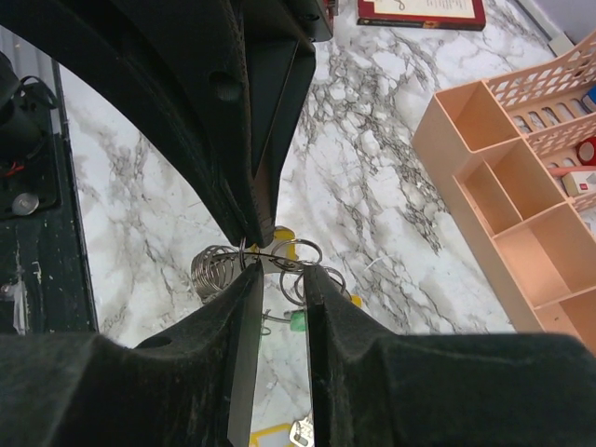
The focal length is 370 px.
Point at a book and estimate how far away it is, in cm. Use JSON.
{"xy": [445, 14], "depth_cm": 55.8}
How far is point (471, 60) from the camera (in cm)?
54.2
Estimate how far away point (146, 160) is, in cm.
46.2
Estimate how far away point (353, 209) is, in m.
0.441
